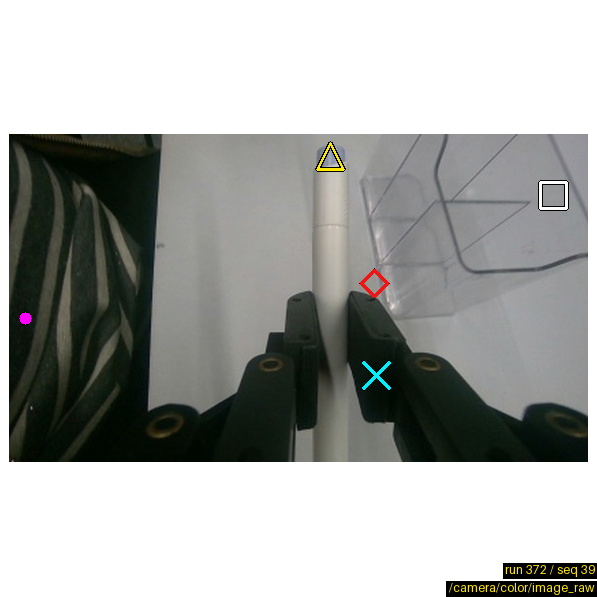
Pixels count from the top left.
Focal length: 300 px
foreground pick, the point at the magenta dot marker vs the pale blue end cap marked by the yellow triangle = The pale blue end cap marked by the yellow triangle.
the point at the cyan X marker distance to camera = 70 mm.
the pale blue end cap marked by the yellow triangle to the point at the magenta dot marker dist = 210 mm.
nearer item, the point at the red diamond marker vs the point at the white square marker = The point at the white square marker.
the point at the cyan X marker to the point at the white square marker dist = 157 mm.
